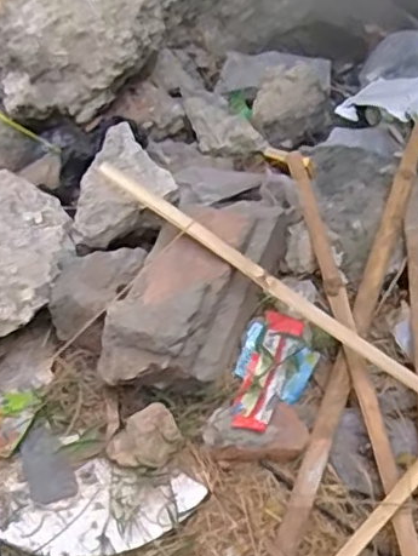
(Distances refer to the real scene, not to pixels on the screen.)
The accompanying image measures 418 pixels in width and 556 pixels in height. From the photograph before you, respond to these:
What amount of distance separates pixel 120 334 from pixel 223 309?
152 millimetres

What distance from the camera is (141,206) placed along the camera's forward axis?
1015mm

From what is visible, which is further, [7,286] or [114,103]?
[114,103]

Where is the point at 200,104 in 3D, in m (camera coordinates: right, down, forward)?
(-0.018, -0.318, 1.300)

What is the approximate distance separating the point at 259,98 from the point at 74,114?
1.135ft

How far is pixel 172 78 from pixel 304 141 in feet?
0.954

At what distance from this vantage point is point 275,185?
1110 millimetres

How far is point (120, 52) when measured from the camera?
1137mm

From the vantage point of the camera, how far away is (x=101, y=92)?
116.1 centimetres

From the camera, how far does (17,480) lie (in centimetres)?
87.0

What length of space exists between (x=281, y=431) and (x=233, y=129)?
1.851 feet

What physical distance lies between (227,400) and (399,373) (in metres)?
0.232

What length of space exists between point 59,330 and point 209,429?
0.841 ft

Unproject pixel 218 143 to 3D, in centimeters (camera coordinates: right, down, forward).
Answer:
(1.5, -23.4, 122.9)

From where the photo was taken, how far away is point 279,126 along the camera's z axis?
1262 millimetres

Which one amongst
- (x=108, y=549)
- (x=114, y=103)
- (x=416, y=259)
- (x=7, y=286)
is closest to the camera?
(x=108, y=549)

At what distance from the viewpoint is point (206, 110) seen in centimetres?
129.4

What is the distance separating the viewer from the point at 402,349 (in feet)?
3.274

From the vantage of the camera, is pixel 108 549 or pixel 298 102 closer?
pixel 108 549

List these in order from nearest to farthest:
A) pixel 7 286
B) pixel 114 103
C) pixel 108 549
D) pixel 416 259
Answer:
pixel 108 549
pixel 7 286
pixel 416 259
pixel 114 103

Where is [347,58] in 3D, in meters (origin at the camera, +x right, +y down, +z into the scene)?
(0.280, -0.444, 1.453)

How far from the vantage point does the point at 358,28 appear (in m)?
1.438

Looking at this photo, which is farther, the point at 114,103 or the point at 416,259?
the point at 114,103
